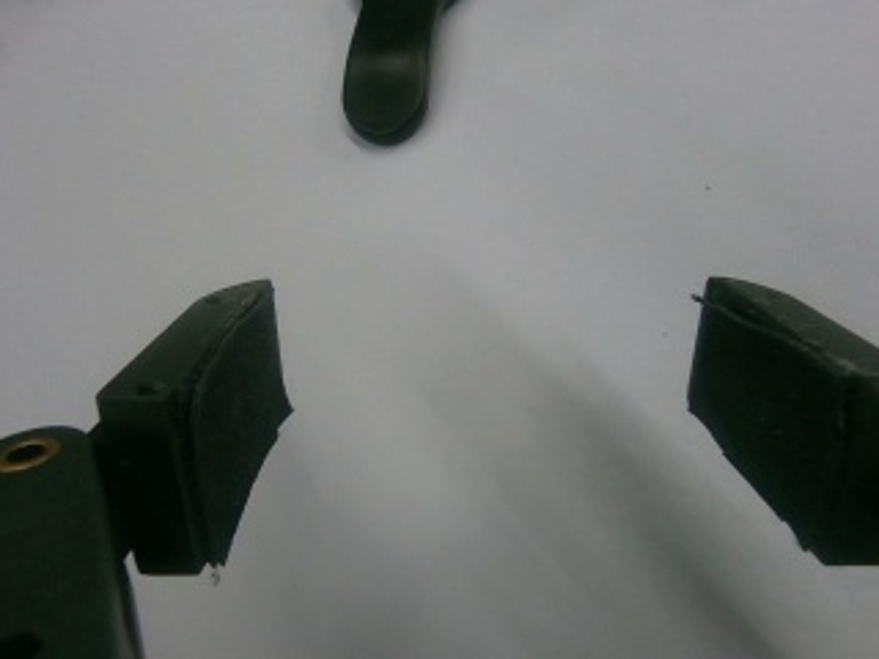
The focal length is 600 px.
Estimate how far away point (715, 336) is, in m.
0.092
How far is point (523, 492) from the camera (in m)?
0.131
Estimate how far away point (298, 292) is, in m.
0.163
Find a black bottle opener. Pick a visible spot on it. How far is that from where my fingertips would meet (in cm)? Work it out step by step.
Where the fingertips would meet: at (491, 363), depth ~ 11.2 cm
Black bottle opener: at (385, 72), depth ~ 18.0 cm
Forward = object depth - fingertip depth = 18.0 - 11.2 = 6.8 cm
Right of the fingertips ~ -2.6 cm
Down from the fingertips ~ -8.4 cm
Straight-line distance = sqrt(forward**2 + right**2 + down**2) = sqrt(6.8**2 + (-2.6)**2 + (-8.4)**2) = 11.1 cm
